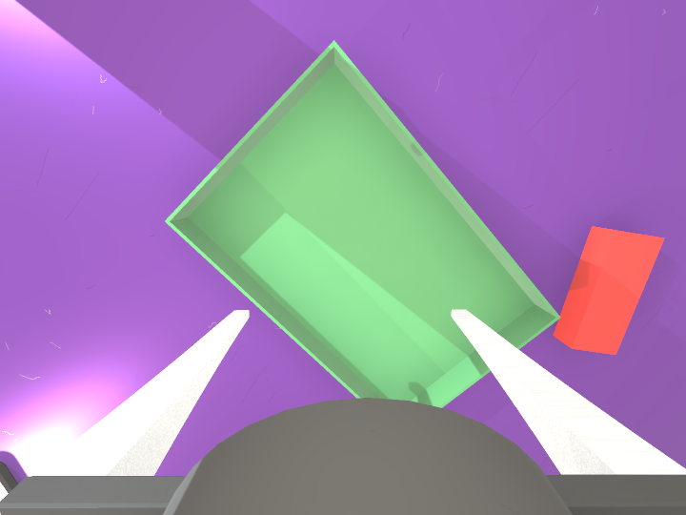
Going straight from the surface at <420, 64> to the surface at <587, 19> covers 107 mm.
As far as I can tell, the tray at <358, 242> is 217 mm from the camera.
From the lens, the block at <606, 289> is about 211 mm away.
The distance from the block at <606, 289> to the tray at <358, 242> is 177 mm.
